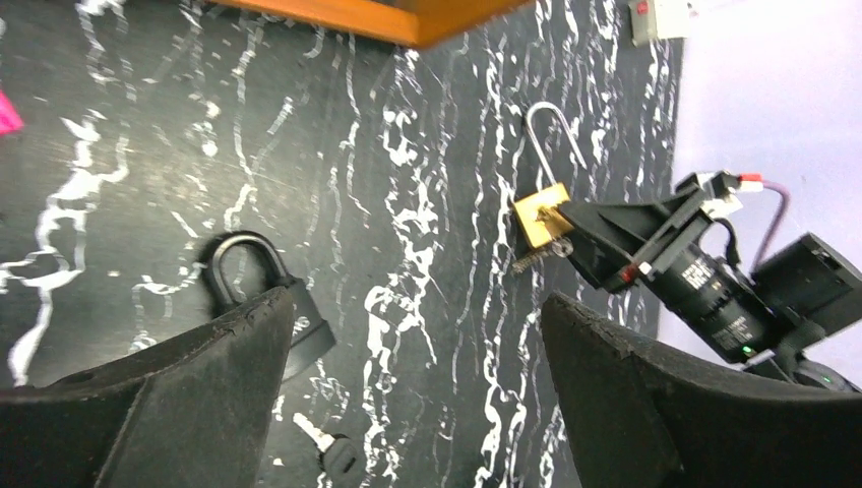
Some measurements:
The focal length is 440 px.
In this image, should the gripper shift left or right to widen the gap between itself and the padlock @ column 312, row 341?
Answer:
right
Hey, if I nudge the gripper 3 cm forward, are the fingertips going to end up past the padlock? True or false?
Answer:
false
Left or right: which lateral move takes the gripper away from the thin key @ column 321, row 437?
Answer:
right
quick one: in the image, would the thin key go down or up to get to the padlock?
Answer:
up
